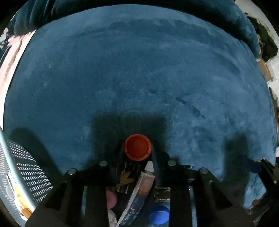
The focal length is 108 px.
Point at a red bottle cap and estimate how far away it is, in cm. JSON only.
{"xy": [137, 147], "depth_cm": 11.4}
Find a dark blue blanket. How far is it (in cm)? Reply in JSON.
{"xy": [139, 69], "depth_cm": 14.5}
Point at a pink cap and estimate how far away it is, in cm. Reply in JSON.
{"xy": [111, 199], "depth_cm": 9.4}
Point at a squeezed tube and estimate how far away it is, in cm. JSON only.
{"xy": [139, 190], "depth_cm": 10.0}
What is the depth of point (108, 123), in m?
0.125
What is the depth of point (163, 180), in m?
0.065
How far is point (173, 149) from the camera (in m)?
0.123
